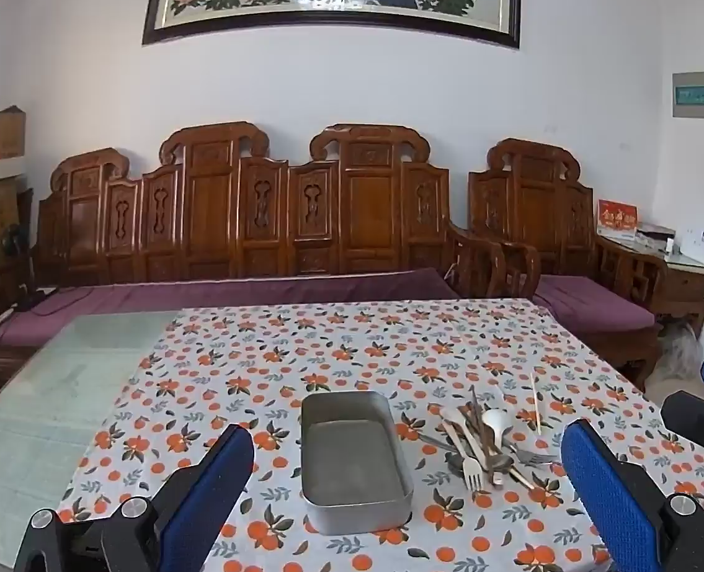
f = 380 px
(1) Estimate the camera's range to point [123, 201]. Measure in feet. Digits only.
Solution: 5
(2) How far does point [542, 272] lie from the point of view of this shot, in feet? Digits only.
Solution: 6
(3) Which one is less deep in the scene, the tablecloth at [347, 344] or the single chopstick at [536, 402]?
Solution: single chopstick
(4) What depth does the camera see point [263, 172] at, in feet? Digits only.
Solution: 5
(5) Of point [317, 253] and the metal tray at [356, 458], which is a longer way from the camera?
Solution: point [317, 253]
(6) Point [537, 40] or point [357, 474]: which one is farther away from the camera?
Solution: point [537, 40]
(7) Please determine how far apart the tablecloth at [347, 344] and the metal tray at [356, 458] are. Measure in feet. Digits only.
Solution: 1
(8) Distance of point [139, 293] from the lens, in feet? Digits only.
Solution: 5
